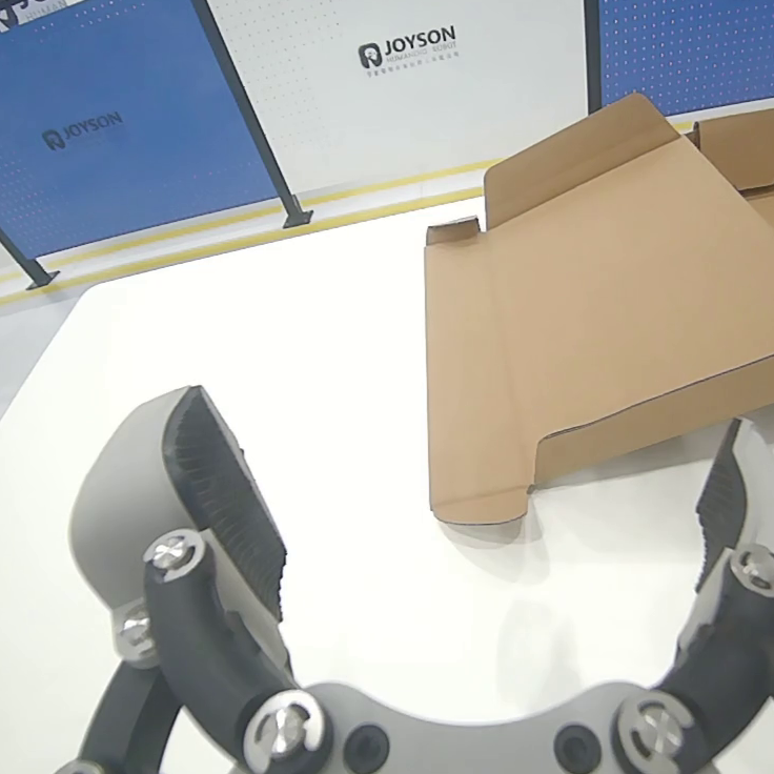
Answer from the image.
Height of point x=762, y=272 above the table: 65 mm
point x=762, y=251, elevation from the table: 67 mm
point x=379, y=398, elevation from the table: 0 mm
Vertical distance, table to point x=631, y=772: 217 mm
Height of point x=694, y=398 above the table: 55 mm
